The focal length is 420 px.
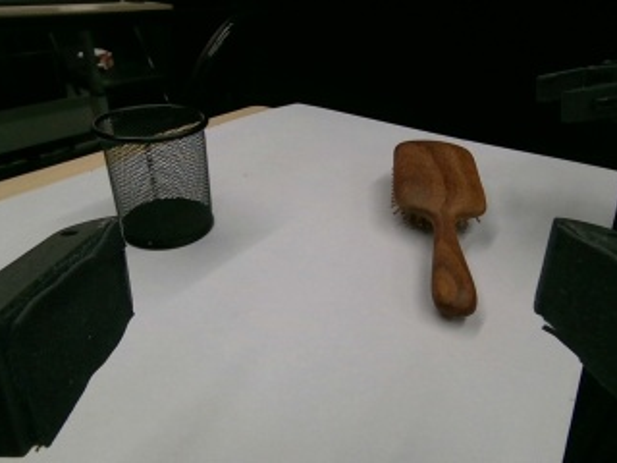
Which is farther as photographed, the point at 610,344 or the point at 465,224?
the point at 465,224

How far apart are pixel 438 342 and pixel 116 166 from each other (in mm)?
266

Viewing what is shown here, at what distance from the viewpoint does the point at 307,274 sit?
1.087 feet

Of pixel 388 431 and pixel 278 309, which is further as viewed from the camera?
pixel 278 309

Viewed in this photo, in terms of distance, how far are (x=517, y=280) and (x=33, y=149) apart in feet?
6.952

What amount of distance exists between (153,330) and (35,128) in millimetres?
1693

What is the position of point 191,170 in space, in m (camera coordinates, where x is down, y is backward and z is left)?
(-0.049, -0.335, 0.094)

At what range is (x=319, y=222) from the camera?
0.399 meters

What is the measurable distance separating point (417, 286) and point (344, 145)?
303 millimetres

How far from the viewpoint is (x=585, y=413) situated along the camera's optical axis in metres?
0.231

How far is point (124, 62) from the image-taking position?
1905 mm

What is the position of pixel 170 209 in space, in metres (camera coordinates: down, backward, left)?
(-0.018, -0.337, 0.111)

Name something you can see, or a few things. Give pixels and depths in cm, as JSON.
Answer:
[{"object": "cup", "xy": [155, 176], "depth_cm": 31.9}, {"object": "brush", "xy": [440, 209], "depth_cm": 35.8}]

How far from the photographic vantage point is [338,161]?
53.2 cm

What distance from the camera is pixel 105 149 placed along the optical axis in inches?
12.43

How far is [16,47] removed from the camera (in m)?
1.606

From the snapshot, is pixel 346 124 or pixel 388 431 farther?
pixel 346 124

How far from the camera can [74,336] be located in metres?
0.077
